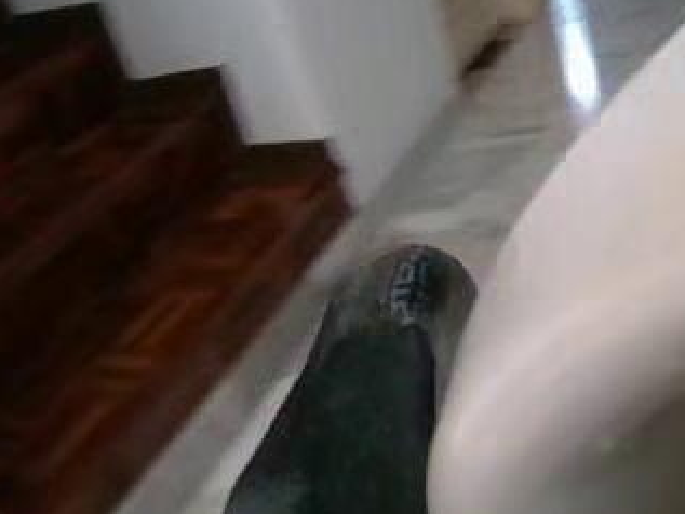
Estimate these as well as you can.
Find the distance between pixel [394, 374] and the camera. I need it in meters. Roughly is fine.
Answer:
0.07
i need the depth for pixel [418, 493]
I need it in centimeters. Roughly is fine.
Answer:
6
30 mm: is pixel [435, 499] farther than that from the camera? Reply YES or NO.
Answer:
YES
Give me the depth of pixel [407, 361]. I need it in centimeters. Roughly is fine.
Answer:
7
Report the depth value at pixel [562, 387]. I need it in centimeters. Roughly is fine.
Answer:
7
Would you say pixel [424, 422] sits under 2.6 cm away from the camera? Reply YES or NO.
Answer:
NO
